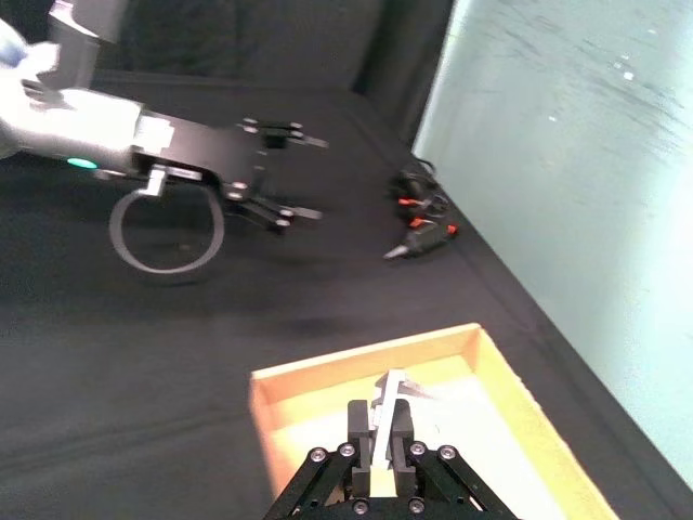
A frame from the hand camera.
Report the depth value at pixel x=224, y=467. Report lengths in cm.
28 centimetres.
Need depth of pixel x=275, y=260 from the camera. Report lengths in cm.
43 centimetres.
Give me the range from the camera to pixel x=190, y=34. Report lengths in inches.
28 inches.
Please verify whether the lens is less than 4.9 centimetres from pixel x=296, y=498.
Nope.
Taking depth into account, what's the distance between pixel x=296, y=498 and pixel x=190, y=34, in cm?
79 centimetres.
